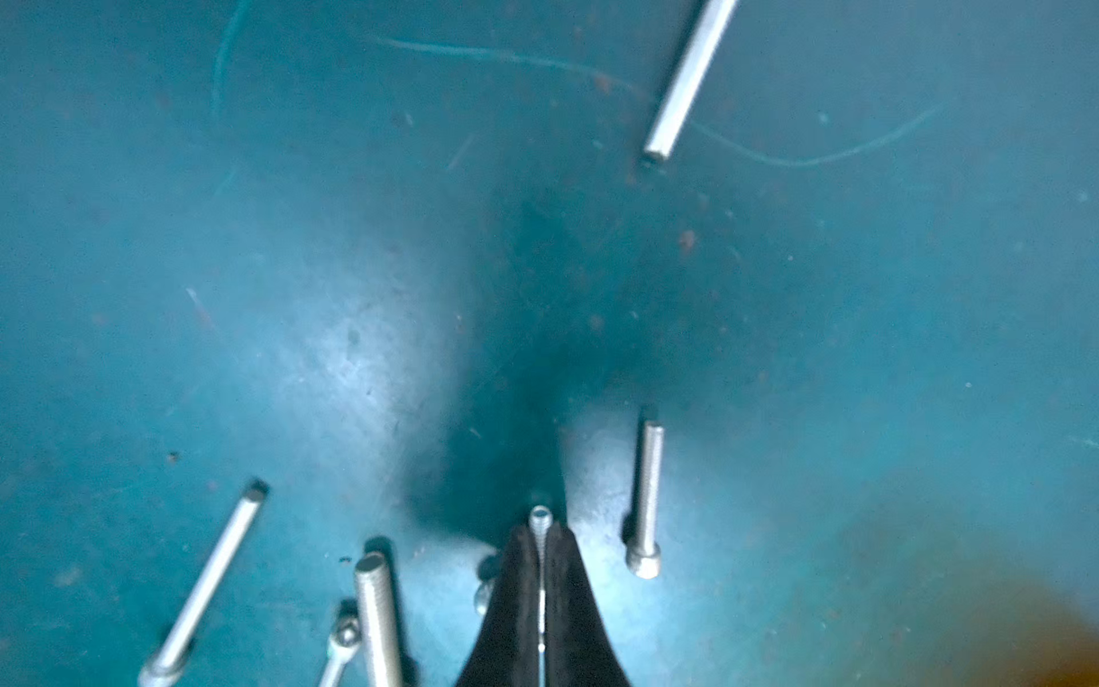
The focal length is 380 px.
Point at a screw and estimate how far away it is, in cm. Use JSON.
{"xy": [643, 549], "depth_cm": 9.4}
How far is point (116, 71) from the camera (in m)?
0.069
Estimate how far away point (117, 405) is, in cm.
8.3
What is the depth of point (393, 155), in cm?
7.4
